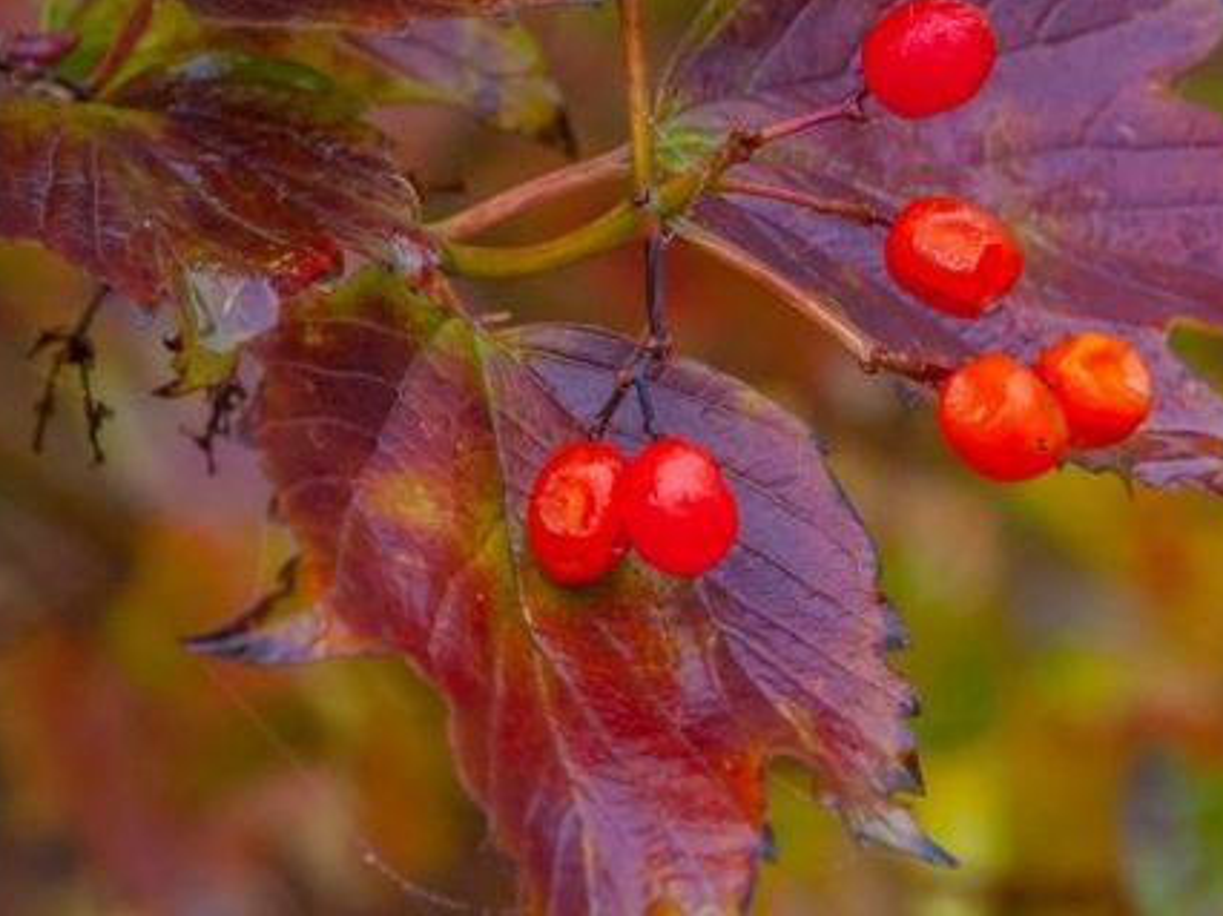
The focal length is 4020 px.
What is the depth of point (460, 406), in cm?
27.6
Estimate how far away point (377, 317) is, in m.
0.276
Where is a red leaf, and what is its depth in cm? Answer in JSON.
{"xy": [1043, 162], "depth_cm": 29.7}
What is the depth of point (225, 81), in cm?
28.5
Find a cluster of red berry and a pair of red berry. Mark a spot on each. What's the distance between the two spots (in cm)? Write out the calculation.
Cluster of red berry: at (917, 256), depth ≈ 27.3 cm
Pair of red berry: at (1046, 406), depth ≈ 26.7 cm
Offset in the image plane ≈ 1.3 cm
Depth offset = 27.3 - 26.7 = 0.6 cm
Distance = √(offset in the image plane² + depth offset²) = √(1.3² + 0.6²) = 1.4 cm
